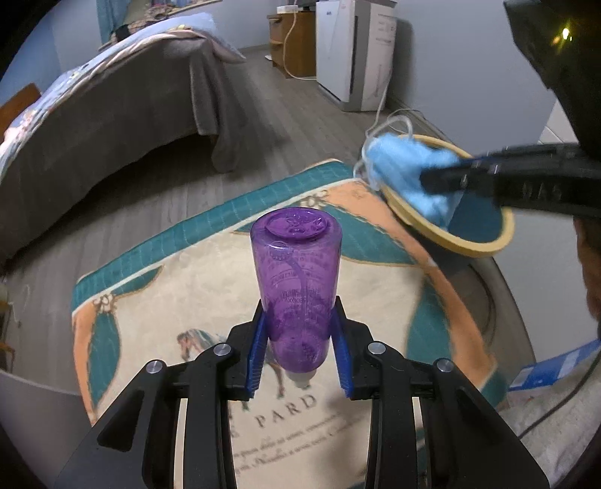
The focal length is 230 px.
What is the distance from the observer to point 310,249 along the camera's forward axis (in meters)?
0.08

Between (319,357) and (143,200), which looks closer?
(319,357)

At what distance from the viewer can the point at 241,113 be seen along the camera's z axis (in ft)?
2.35

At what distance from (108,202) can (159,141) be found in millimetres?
373

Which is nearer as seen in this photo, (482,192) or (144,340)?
(482,192)

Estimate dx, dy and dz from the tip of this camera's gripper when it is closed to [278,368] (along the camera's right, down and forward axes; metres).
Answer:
(-0.022, 0.083, 0.076)

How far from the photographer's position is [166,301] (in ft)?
0.79

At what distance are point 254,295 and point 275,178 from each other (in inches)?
19.97

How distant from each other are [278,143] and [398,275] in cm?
70.3

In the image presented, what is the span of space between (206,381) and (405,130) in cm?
107.7

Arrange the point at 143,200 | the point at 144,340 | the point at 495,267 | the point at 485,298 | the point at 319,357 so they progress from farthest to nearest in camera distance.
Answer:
the point at 143,200 > the point at 495,267 > the point at 485,298 > the point at 144,340 > the point at 319,357

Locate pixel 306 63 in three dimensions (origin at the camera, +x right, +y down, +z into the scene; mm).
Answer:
(31, -1201, 1157)

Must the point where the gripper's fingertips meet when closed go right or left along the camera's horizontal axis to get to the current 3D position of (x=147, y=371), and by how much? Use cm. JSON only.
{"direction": "left", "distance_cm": 5.3}

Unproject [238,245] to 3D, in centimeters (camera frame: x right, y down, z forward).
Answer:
(-7.6, -0.4, 27.4)

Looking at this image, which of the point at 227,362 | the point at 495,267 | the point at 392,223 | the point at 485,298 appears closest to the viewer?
the point at 227,362

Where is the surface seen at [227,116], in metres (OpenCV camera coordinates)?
(-0.227, -0.403, 0.598)

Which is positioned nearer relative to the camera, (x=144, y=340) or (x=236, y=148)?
(x=144, y=340)

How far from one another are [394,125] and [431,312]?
0.93 meters

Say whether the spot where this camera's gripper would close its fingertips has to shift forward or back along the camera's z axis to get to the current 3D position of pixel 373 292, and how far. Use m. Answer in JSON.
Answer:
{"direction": "forward", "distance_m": 0.108}

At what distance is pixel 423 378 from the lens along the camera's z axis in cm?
6.4

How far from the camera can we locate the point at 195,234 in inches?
10.94

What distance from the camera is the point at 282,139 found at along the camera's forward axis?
0.80 m

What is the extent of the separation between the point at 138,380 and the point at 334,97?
122.1 cm

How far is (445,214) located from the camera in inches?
5.43

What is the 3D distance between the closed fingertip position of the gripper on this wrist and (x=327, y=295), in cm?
3.8

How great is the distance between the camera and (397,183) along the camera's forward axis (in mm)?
153

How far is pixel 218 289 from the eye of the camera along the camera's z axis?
25.0cm
